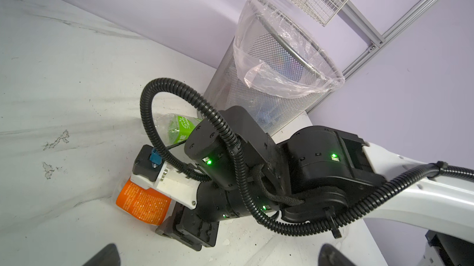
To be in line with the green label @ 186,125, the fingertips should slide 6.9 cm left.
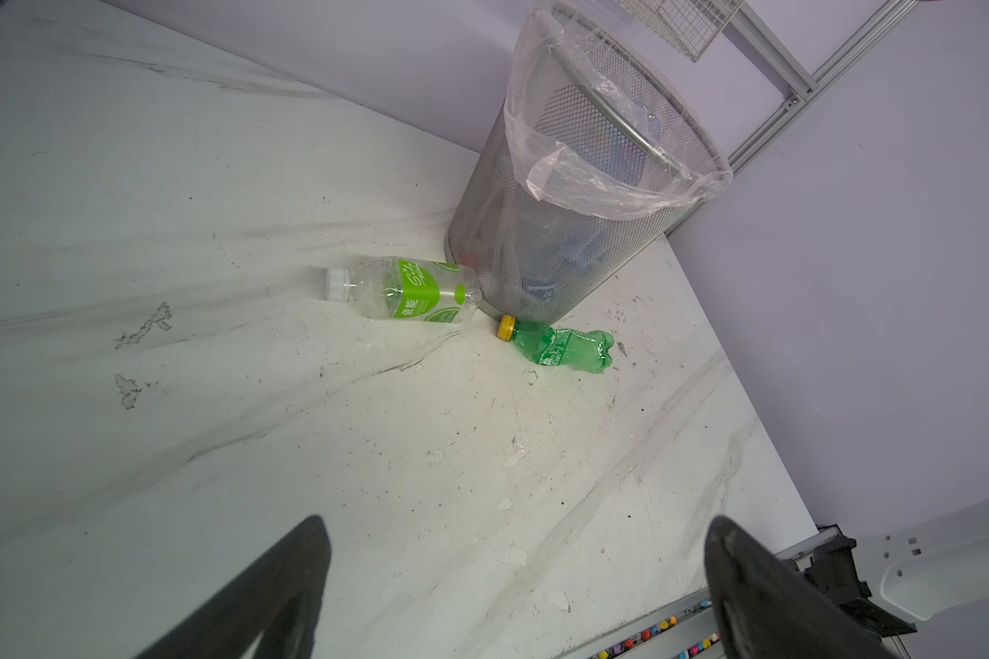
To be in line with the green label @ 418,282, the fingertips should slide 10.5 cm left.
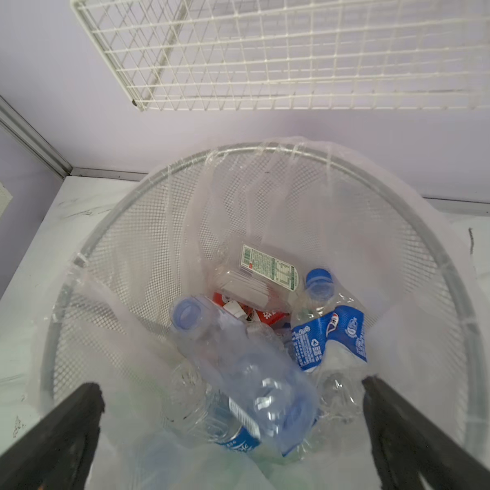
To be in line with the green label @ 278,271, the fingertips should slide 6.1 cm right.
